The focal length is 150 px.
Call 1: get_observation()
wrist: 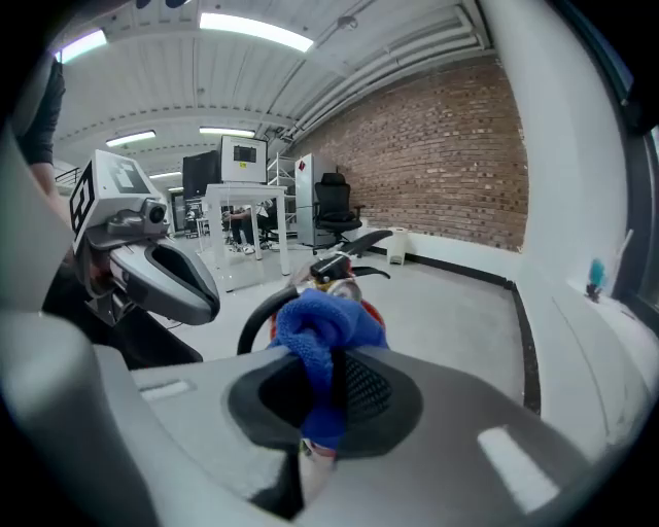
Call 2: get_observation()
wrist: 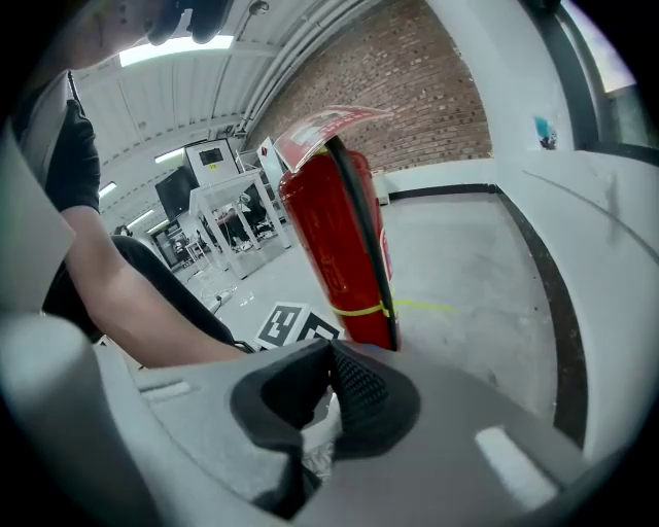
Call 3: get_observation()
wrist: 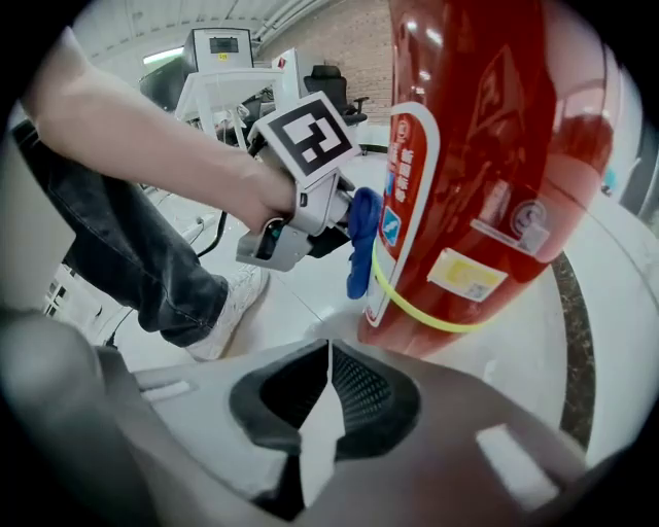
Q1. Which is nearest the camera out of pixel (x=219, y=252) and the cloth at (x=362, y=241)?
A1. the cloth at (x=362, y=241)

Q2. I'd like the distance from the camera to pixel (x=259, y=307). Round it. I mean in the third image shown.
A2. about 0.3 m

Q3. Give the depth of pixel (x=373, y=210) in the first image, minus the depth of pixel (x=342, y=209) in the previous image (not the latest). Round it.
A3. 2.0 m

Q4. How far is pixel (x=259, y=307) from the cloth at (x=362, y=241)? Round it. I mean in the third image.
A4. about 0.3 m

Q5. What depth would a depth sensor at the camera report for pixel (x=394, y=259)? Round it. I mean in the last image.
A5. about 0.1 m

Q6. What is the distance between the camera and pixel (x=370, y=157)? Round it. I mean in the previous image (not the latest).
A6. about 1.8 m

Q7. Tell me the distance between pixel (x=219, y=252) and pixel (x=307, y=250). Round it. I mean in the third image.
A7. about 0.5 m

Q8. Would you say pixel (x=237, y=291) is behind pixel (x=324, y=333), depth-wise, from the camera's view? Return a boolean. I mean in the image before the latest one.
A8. true

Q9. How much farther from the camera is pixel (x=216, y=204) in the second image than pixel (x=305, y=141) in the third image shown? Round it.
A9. 1.2 m

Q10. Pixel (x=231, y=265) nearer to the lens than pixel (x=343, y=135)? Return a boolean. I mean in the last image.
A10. false

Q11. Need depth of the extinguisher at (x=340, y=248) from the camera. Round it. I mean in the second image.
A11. about 0.2 m

